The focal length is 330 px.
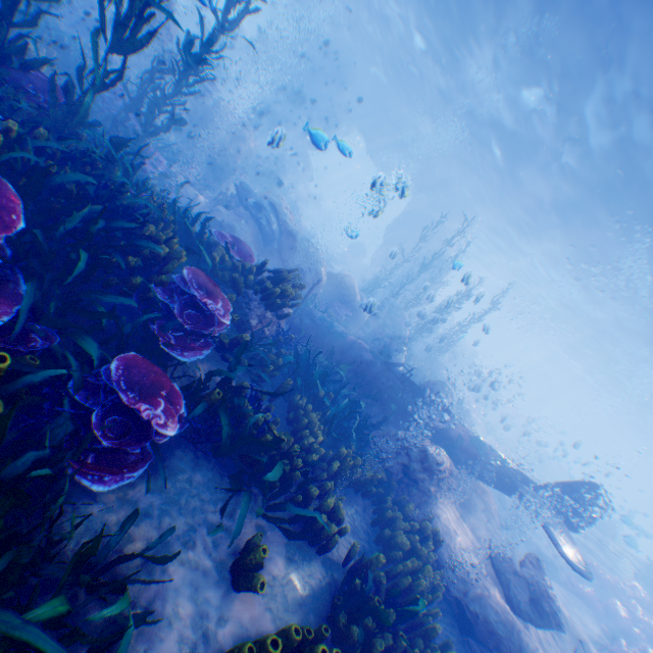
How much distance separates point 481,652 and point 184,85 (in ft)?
43.1

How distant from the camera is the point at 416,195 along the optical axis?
1273 inches

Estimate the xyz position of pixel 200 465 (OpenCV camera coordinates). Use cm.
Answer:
(-163, 180, 423)

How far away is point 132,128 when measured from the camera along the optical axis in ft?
32.5

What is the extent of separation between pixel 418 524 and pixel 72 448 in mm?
5826

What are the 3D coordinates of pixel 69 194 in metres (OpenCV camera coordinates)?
(-3.08, -1.59, 3.92)

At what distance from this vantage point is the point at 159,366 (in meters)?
3.90

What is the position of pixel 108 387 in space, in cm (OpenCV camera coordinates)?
(-226, 63, 339)

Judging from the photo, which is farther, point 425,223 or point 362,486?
point 425,223

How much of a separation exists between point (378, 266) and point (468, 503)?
22053mm

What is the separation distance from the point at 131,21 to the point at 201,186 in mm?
11116

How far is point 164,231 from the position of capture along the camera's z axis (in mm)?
5961

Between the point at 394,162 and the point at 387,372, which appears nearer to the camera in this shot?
the point at 387,372

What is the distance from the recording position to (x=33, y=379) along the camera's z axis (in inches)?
112

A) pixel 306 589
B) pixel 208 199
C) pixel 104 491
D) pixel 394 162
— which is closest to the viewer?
pixel 104 491

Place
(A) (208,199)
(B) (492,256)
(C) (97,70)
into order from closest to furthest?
1. (C) (97,70)
2. (A) (208,199)
3. (B) (492,256)

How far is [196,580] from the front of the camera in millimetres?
3254

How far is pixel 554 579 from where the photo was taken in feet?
51.7

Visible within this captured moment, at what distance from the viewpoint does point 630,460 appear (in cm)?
6819

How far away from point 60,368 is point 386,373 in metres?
8.10

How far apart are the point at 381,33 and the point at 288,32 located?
476 inches

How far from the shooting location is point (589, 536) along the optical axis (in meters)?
20.2

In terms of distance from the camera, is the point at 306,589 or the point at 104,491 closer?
the point at 104,491
